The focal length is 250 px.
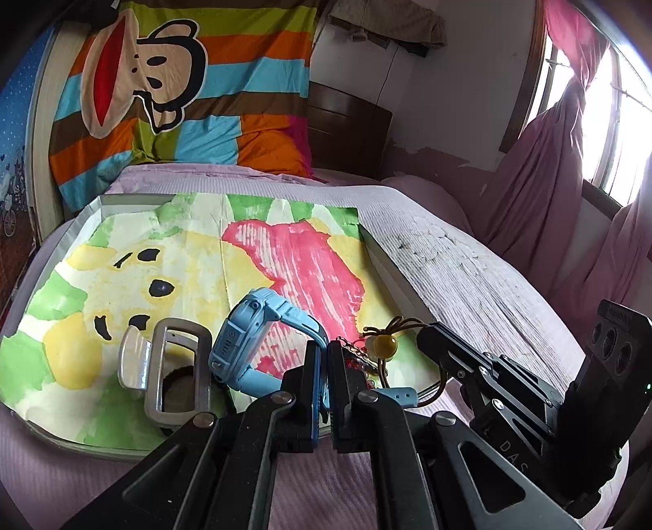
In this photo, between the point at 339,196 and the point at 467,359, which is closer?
the point at 467,359

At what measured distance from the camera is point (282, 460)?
115 millimetres

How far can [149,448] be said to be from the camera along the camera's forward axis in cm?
8.4

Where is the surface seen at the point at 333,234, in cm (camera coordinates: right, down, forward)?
(0.9, -3.8, 31.8)

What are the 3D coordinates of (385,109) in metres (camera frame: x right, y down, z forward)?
(0.405, -1.059, 1.437)

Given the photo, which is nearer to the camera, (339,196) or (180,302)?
(180,302)

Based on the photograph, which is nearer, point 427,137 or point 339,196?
point 339,196

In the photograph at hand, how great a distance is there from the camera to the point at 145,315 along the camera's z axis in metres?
0.151

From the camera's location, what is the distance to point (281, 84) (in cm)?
103.2

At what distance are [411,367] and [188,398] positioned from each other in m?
0.190

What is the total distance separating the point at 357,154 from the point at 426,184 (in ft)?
2.041

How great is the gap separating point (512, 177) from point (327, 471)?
45.35 inches

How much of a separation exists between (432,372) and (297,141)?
1.236m

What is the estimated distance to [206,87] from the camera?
2.875 feet

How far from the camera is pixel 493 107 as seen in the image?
860 millimetres

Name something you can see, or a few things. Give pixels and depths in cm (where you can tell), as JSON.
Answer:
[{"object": "paper-lined tray", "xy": [392, 269], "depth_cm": 29.3}, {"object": "striped monkey blanket", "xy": [183, 82]}, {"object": "yellow bead", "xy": [385, 346], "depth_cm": 15.5}, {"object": "light blue watch", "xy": [261, 338], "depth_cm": 11.1}, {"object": "dark red chain", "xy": [358, 360]}]

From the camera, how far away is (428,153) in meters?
1.293

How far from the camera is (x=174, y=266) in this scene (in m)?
0.199
